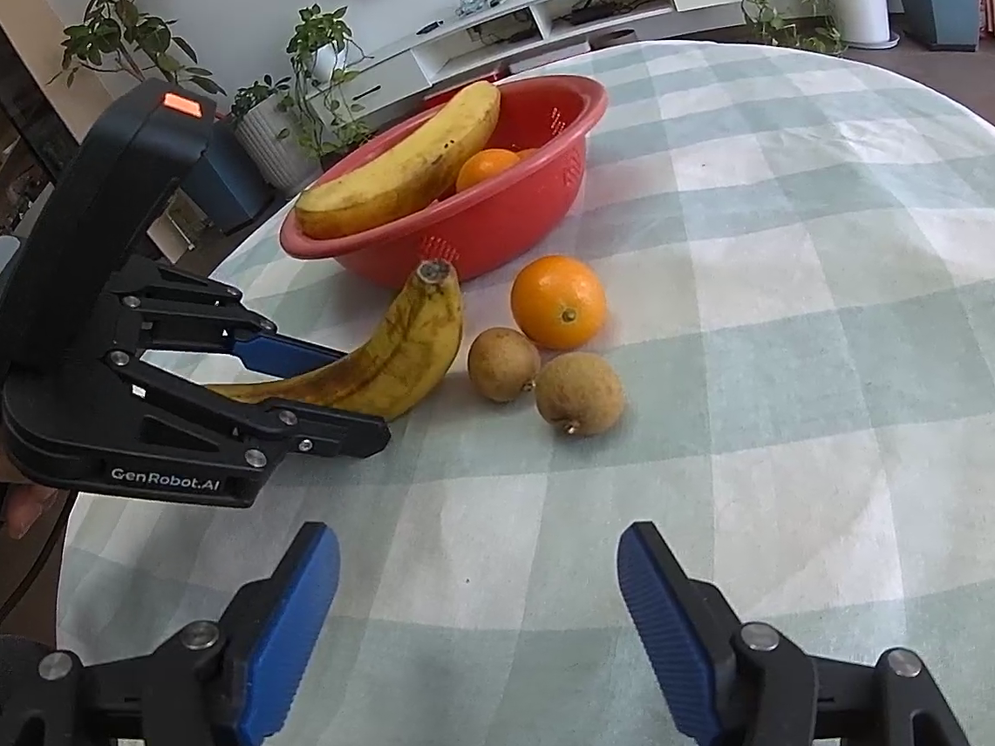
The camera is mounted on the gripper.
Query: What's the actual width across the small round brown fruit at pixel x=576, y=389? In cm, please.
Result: ~2.8cm.
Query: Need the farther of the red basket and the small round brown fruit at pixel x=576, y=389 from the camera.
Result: The red basket.
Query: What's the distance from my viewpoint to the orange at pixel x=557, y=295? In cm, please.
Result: ~18.8cm.
